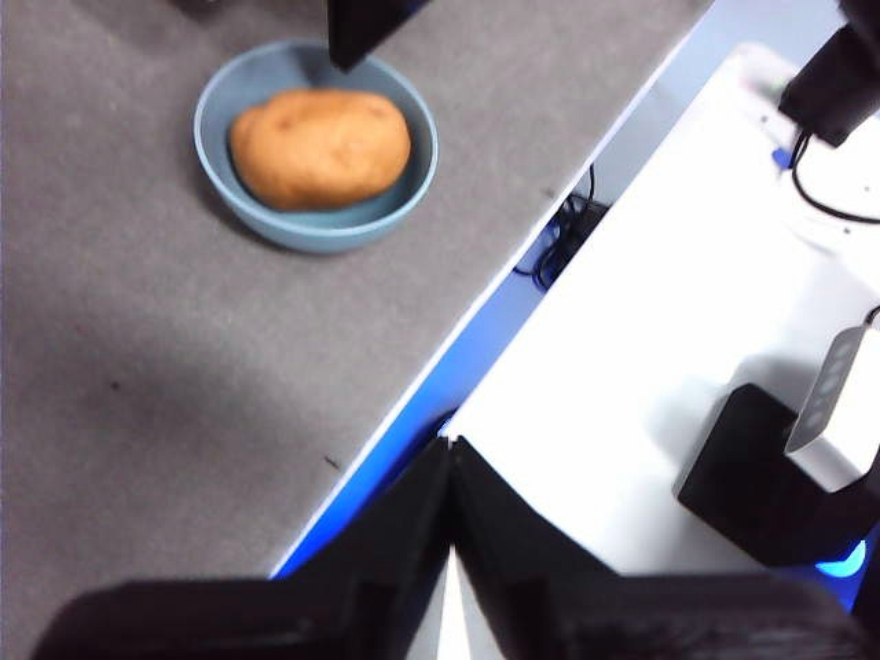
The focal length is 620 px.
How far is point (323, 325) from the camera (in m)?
0.34
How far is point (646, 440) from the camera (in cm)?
34.9
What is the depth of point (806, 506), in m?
0.33
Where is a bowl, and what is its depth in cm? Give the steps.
Position in the image: (267, 69)
Edges: (232, 59), (396, 223)
Apparent size = sqrt((396 - 232)^2 + (223 - 59)^2) = 232 px
Real size: about 12.2 cm
Distance = focal length * real size / apparent size = 620 * 12.2 / 232 = 32.6 cm
